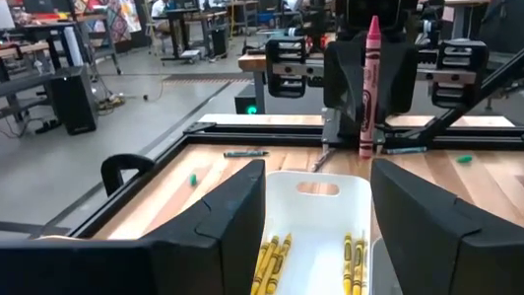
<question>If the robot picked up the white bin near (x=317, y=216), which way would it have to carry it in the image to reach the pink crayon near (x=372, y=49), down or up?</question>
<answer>Up</answer>
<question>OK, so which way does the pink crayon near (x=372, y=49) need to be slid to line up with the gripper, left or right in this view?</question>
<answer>Left</answer>
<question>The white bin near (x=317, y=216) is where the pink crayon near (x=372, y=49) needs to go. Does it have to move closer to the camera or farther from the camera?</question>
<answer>Farther</answer>
